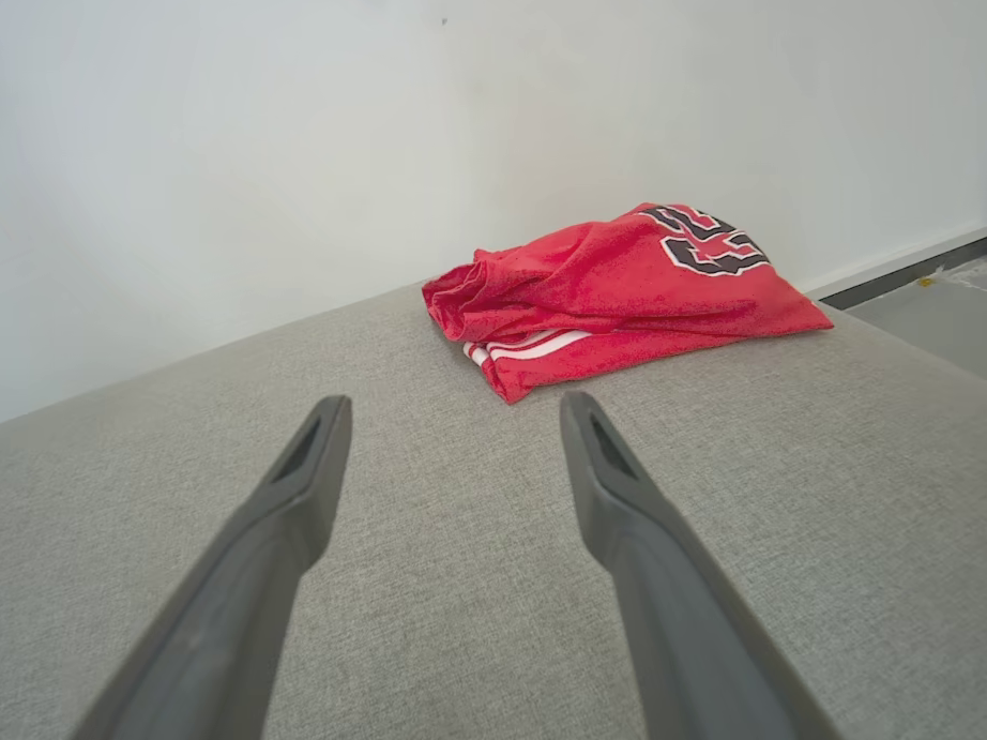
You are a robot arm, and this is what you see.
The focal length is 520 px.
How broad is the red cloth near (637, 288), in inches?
around 3 inches
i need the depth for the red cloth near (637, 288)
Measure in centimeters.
around 29 centimeters
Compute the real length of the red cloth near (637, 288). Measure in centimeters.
around 20 centimeters
